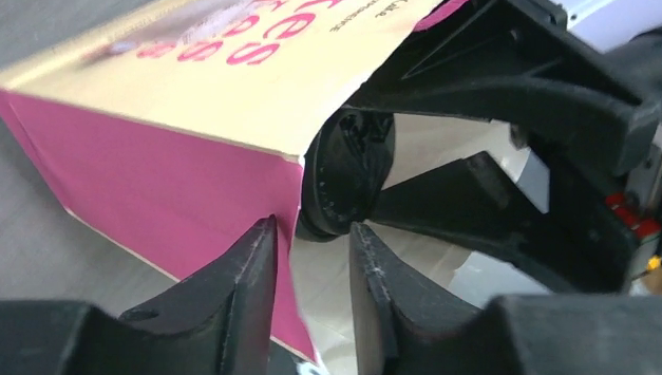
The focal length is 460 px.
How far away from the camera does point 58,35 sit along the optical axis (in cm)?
35.2

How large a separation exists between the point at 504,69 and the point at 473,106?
0.79 inches

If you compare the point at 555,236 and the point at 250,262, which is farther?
the point at 555,236

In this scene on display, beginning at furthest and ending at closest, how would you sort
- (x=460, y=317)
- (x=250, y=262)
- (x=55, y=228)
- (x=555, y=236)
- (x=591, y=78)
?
(x=55, y=228) > (x=555, y=236) > (x=591, y=78) > (x=250, y=262) > (x=460, y=317)

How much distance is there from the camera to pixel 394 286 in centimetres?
8.8

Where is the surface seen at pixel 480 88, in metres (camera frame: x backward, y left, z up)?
(-0.153, -0.050, 0.033)

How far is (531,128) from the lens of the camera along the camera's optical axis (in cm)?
15.0

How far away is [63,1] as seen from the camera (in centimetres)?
35.8

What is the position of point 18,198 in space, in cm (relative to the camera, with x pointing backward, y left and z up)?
(-32.0, 22.5, -0.8)

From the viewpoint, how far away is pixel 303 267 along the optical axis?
0.254 metres

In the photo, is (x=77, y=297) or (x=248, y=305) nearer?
(x=248, y=305)

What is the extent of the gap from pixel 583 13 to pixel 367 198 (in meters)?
0.358

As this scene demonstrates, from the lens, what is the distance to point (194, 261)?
226 mm

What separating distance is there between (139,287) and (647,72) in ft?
1.145

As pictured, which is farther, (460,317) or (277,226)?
(277,226)

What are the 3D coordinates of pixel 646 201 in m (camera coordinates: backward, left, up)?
(-0.157, -0.108, -0.005)

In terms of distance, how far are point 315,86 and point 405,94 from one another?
44 millimetres

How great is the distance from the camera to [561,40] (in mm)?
143

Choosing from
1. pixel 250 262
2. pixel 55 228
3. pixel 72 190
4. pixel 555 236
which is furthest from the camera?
pixel 55 228

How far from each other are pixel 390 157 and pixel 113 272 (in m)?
0.239

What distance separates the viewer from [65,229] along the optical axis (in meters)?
0.334

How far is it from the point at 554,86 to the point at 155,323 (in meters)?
0.133

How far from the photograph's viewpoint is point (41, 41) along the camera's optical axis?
344 millimetres
